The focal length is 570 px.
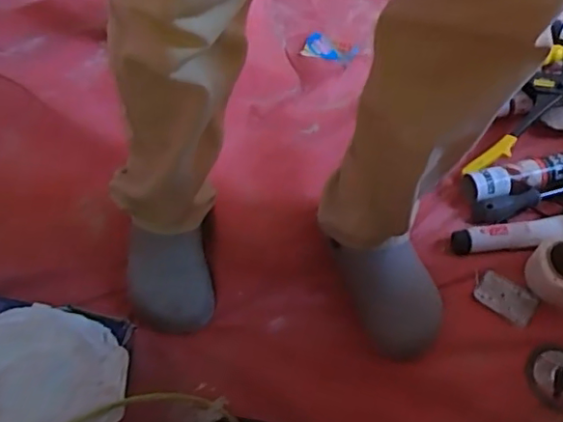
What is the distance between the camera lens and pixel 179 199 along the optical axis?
2.187ft

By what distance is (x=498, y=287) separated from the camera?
2.487 ft

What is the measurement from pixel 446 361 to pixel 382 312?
0.11 meters

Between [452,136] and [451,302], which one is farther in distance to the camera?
[451,302]

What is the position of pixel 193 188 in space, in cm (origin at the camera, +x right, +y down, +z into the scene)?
(-10.3, -2.6, 67.9)

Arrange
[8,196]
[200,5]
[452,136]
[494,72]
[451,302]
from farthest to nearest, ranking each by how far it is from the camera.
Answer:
[8,196], [451,302], [452,136], [494,72], [200,5]

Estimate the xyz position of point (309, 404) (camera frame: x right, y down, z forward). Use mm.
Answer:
(33, 230, 667)

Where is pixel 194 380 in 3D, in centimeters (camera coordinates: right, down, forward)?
(-10.3, 20.2, 67.1)

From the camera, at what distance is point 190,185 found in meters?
0.67

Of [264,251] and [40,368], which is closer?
[40,368]

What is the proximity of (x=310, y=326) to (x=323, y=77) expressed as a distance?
1.617 feet

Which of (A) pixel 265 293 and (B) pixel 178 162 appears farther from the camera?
(A) pixel 265 293

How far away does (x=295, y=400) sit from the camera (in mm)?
668

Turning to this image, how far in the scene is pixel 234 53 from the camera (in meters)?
0.55

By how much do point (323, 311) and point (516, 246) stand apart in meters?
0.28

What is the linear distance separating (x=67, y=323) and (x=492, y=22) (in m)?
0.52

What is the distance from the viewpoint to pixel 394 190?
626 millimetres

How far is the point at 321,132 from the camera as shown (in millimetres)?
966

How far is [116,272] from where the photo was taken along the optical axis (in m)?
0.76

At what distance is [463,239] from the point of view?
31.16 inches

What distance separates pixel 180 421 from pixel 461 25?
0.49m

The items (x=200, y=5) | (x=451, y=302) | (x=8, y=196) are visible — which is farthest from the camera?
(x=8, y=196)

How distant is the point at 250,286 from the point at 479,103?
0.38m
